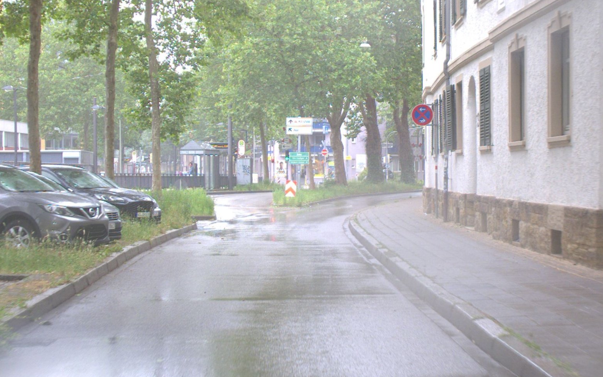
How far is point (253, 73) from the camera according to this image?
7198cm

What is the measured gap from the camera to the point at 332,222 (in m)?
68.8

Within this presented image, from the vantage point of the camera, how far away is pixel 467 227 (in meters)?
28.5

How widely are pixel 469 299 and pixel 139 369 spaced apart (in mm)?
5040

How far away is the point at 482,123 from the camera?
29.0 m

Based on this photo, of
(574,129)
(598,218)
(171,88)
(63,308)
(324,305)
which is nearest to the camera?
(63,308)

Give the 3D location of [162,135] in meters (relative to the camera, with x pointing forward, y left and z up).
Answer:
(47.69, 4.98, 1.88)

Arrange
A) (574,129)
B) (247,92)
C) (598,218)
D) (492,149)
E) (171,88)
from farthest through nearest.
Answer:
1. (247,92)
2. (171,88)
3. (492,149)
4. (574,129)
5. (598,218)

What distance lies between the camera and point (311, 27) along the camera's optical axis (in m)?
70.8

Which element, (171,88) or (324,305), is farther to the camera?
(324,305)

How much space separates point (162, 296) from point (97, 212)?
216 inches

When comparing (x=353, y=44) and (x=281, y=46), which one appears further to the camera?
(x=353, y=44)

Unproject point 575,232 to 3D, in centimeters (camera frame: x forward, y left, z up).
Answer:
(1856, -382, -60)

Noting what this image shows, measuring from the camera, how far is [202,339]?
1289 centimetres

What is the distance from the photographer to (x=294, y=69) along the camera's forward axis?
72.7m

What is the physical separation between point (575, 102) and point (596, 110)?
1.96 metres

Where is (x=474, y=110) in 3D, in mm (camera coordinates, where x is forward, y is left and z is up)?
(31006, -4026, 1792)

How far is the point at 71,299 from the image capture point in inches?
619

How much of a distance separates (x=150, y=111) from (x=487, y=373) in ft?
125

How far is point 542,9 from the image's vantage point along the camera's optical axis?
68.1ft

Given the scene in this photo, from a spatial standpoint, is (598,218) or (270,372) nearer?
(270,372)

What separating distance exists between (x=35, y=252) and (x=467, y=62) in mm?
13936

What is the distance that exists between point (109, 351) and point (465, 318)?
11.6 ft
